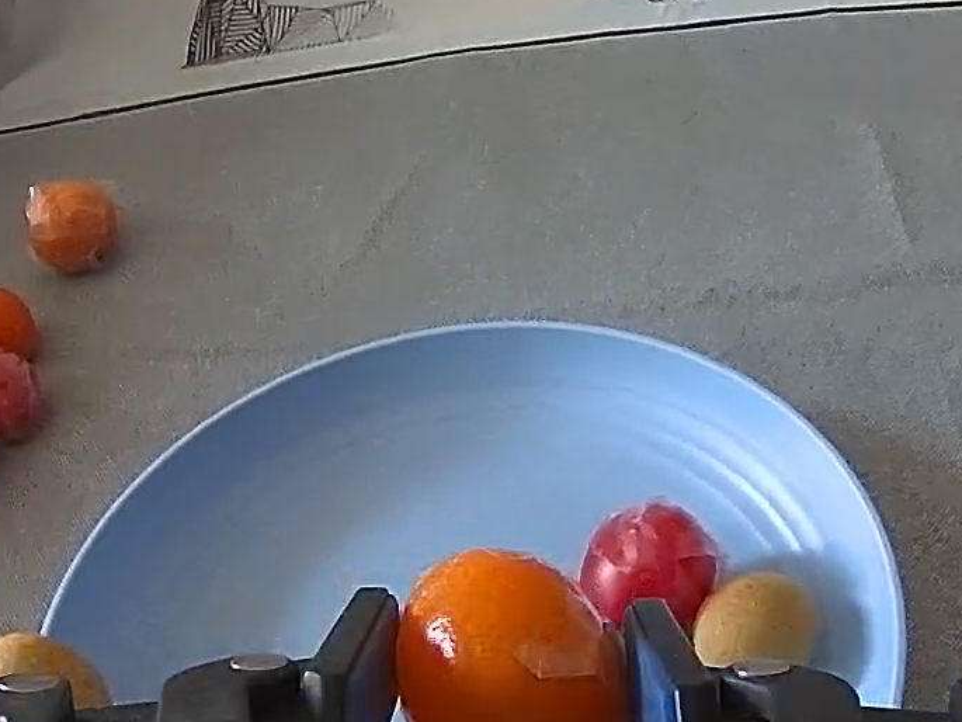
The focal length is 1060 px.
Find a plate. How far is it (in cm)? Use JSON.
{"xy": [379, 453], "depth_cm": 28.8}
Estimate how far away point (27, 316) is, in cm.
36.4
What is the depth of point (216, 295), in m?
0.380
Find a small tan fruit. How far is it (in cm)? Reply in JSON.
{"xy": [752, 621], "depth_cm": 20.7}
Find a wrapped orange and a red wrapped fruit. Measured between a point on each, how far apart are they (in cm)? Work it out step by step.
Wrapped orange: pixel (509, 674), depth ≈ 12.6 cm
Red wrapped fruit: pixel (649, 561), depth ≈ 22.0 cm
Difference in the image plane ≈ 2.9 cm
Depth difference = 22.0 − 12.6 = 9.4 cm
Total distance = √(difference in the image plane² + depth difference²) = √(2.9² + 9.4²) = 9.8 cm
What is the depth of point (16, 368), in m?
0.331
